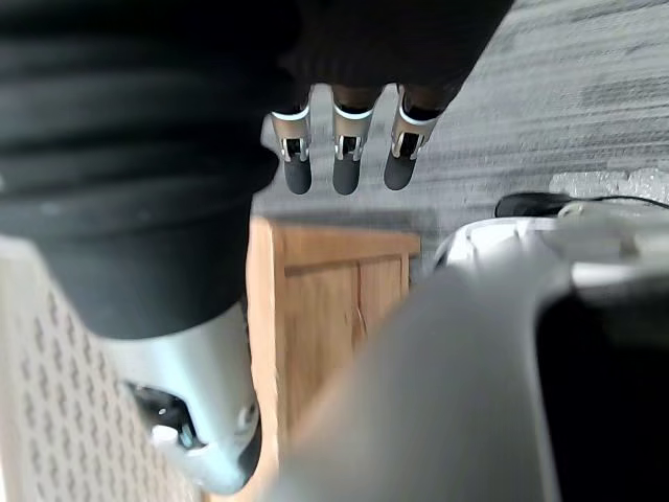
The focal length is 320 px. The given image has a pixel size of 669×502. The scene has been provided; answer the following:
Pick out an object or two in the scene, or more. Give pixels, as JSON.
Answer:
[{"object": "stand", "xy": [336, 302]}]

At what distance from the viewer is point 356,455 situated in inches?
4.28

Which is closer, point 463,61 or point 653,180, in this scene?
point 463,61

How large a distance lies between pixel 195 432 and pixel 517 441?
0.110 meters

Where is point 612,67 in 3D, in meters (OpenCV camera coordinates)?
(0.433, -0.297, 0.467)

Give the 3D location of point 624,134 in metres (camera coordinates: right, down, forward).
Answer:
(0.447, -0.193, 0.466)

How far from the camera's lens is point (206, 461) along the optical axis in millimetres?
86

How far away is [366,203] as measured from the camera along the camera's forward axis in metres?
0.665

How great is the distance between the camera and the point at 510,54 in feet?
1.731

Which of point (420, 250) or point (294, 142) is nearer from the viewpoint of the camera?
point (294, 142)

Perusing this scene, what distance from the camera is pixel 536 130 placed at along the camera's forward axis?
51.6cm

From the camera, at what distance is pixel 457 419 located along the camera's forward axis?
0.119 metres

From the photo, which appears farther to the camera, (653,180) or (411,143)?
(653,180)

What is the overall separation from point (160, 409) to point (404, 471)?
78 millimetres

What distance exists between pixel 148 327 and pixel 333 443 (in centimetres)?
8.4

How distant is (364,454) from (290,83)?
0.113 m

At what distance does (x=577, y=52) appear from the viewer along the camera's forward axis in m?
0.486

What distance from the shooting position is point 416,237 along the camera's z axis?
59.9 cm
